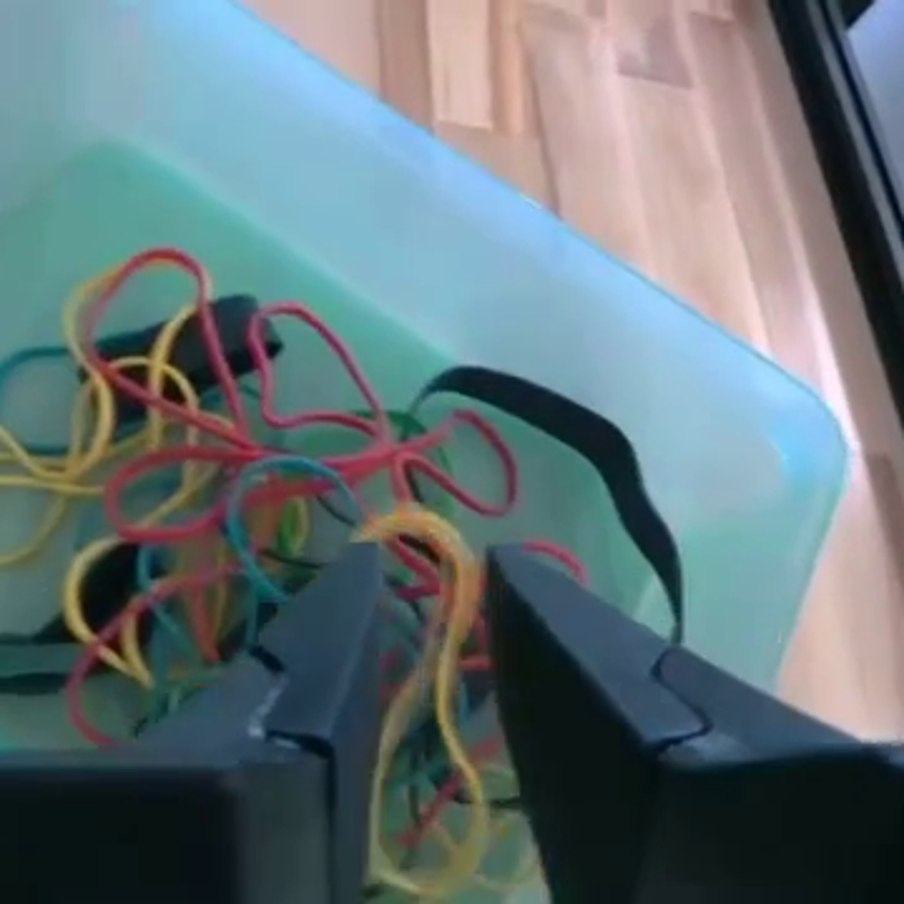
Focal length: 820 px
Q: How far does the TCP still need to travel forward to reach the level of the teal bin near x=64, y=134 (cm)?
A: 18.3
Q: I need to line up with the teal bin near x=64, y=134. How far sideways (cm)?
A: left 11.0
